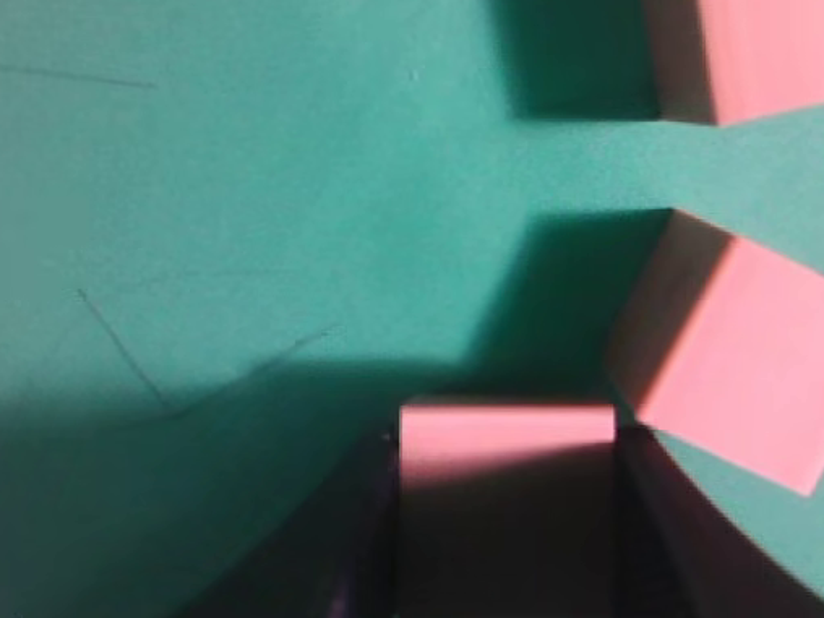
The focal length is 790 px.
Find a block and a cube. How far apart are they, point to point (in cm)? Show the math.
Block: pixel (743, 354), depth: about 11.5 cm
Cube: pixel (506, 480), depth: about 10.9 cm
Difference across the image: about 3.8 cm
Depth difference = 11.5 - 10.9 = 0.6 cm
Total distance = sqrt(difference across the image^2 + depth difference^2) = sqrt(3.8^2 + 0.6^2) = 3.8 cm
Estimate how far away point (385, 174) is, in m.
0.135
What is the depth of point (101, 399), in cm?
14.0
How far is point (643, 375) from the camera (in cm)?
12.0
